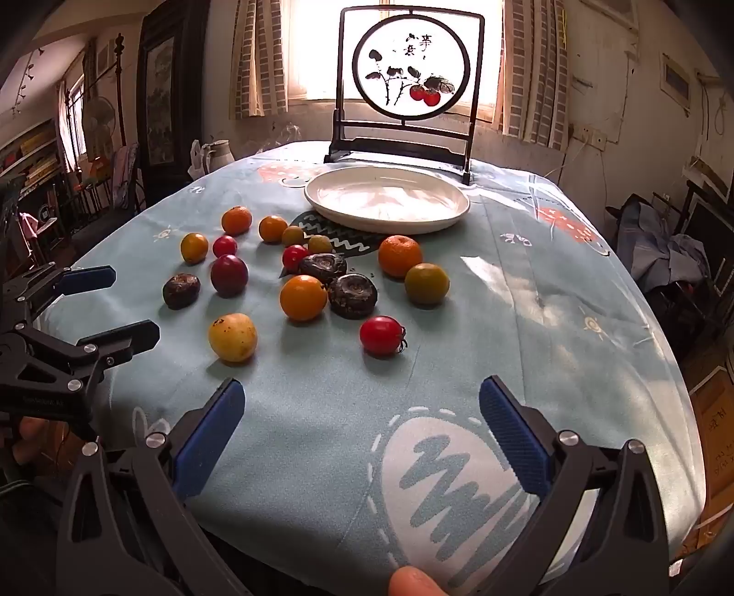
Q: Does the yellow fruit at (233, 337) fall at a range of less than 36 centimetres from the camera? (yes/no)
A: yes
Q: Does the red tomato at (382, 336) fall at a range of less than 10 centimetres from the camera? (yes/no)
A: no
Q: Does the surface at (367, 471) fall at a range of less than 6.3 centimetres from the camera? (yes/no)
A: no
Q: Does the surface at (480, 424) fall at a range of less than 20 centimetres from the camera? (yes/no)
A: yes
Q: Does the surface at (395, 515) fall at a range of less than 20 centimetres from the camera? (yes/no)
A: yes
Q: Does the surface at (245, 181) fall at a range of less than 100 centimetres from the camera? (yes/no)
A: yes
Q: How far apart, point to point, are the yellow fruit at (233, 337) and the red tomato at (382, 336) (centimetres)? Number only.
A: 10.8
Q: Estimate depth: the surface at (354, 93). I need it in centimetres. Number only.
A: 106.4
